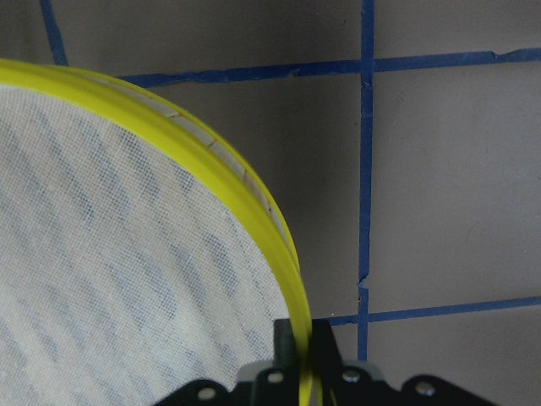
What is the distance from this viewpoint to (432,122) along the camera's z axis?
0.329 m

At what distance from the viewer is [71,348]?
6.87 inches

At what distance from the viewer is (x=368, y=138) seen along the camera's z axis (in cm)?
33.1

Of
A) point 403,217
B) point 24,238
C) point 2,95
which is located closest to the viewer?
point 2,95

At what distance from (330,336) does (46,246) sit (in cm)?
12.0

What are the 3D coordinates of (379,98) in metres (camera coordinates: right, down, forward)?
(0.088, -0.085, 0.320)

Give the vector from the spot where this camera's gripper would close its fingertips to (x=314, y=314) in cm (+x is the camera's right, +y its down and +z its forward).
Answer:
(2.9, 5.1, 22.5)

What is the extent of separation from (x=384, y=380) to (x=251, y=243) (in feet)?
0.220

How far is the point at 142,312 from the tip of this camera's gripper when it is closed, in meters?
0.070

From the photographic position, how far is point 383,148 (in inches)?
13.15

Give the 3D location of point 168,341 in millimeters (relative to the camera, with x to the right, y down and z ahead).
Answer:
(-46, 61, 174)

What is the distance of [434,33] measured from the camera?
0.306 meters

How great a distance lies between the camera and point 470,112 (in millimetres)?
328

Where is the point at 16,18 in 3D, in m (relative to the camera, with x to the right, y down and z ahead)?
(-0.188, -0.136, 0.286)

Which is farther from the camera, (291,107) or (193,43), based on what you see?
(291,107)

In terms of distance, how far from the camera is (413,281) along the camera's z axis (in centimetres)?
37.9

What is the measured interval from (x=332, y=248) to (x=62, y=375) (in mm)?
241

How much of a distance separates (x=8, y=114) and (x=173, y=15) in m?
0.186

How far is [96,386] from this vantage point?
0.586ft

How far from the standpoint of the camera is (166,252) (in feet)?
0.535

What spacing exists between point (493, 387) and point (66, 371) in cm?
44.0

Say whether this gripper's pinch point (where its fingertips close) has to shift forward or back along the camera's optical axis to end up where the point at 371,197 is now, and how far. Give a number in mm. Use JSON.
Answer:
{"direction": "forward", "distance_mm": 188}

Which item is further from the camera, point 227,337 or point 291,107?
point 291,107

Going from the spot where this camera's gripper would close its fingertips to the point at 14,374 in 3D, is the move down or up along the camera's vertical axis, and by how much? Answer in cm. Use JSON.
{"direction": "down", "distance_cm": 1.9}

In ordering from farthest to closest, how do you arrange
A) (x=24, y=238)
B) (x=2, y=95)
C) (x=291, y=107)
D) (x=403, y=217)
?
(x=403, y=217)
(x=291, y=107)
(x=24, y=238)
(x=2, y=95)

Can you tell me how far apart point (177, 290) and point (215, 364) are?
0.039 metres
